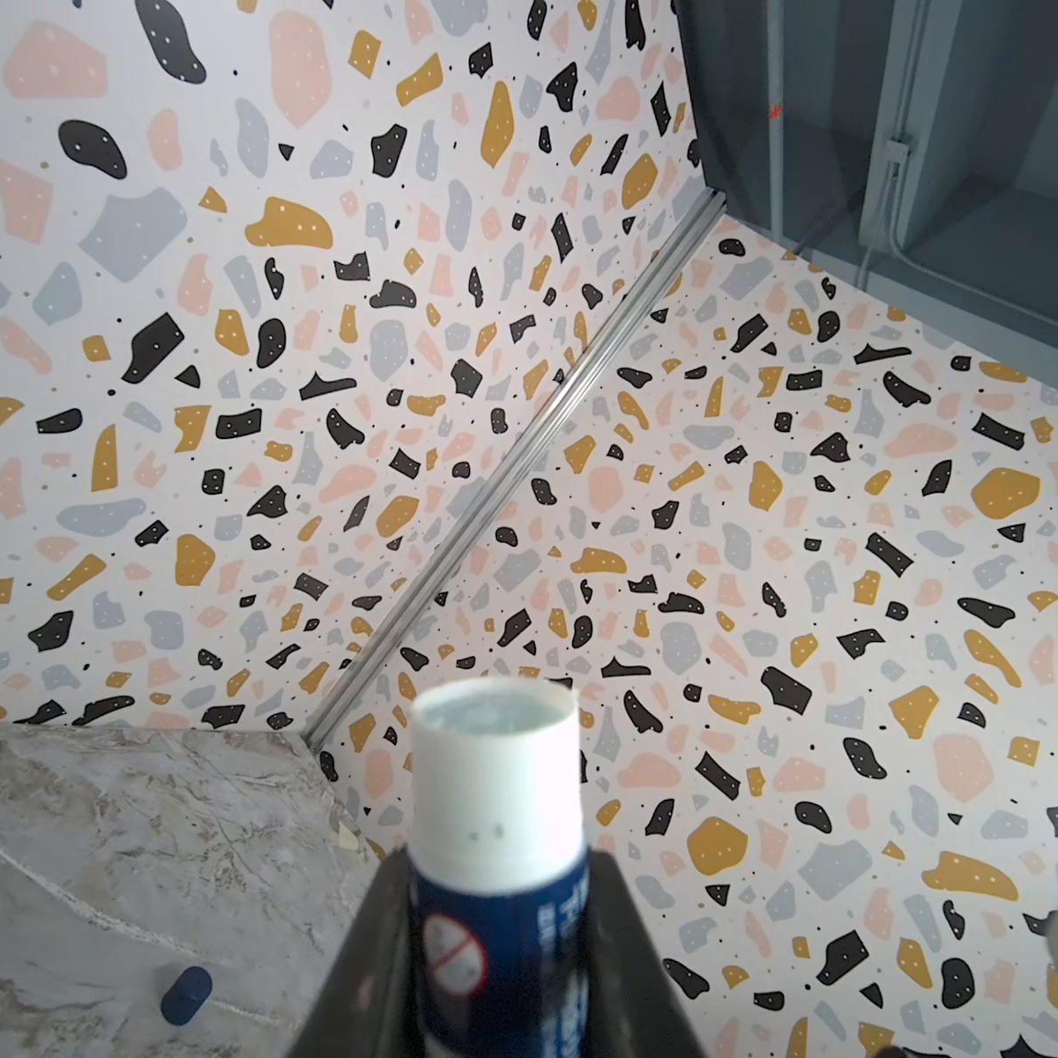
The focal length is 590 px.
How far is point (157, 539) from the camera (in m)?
0.561
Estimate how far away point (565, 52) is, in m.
0.582
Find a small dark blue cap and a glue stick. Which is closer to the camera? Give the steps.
Small dark blue cap: at (192, 986), depth ≈ 43.6 cm
Glue stick: at (497, 850), depth ≈ 7.3 cm
Depths: 7.3 < 43.6
Closer to the camera: glue stick
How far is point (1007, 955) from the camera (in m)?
0.561
